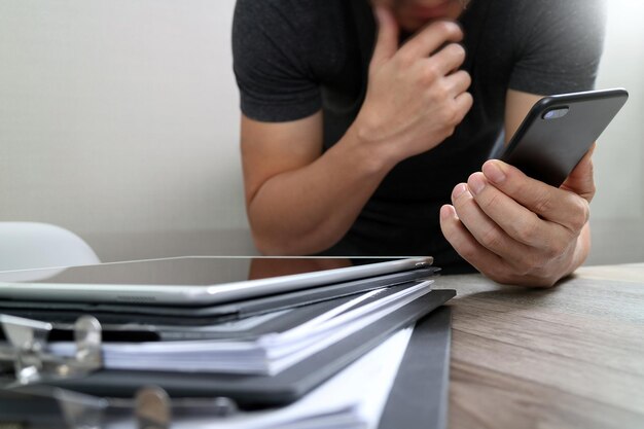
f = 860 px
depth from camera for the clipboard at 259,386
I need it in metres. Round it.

0.47

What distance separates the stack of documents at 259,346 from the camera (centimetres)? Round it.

48

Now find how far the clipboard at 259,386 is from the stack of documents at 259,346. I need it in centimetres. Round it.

2

